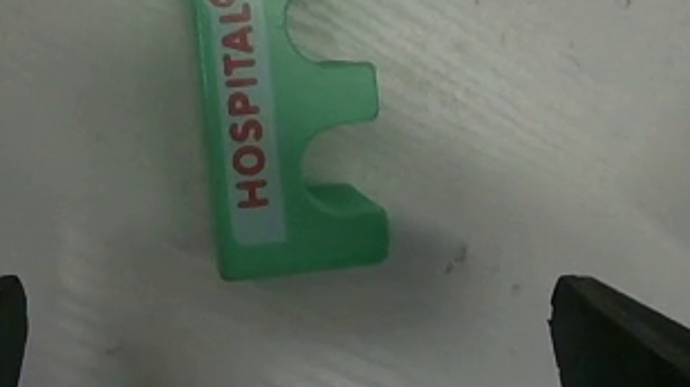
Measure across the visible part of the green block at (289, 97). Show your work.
Actual size ≈ 2.9 cm
Opposite edges: (200, 107), (376, 89)
Apparent size = √((376 - 200)² + (107 - 89)²) = 177 px
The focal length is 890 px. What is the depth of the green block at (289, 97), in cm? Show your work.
Depth = focal length · actual size / apparent size = 890 · 2.9 / 177 = 14.6 cm
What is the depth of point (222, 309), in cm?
17.4
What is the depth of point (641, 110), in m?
0.180
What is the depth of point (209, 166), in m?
0.144
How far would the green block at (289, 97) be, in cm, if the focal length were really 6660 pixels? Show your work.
Depth = focal length · actual size / apparent size = 6660 · 2.9 / 177 = 109.1 cm
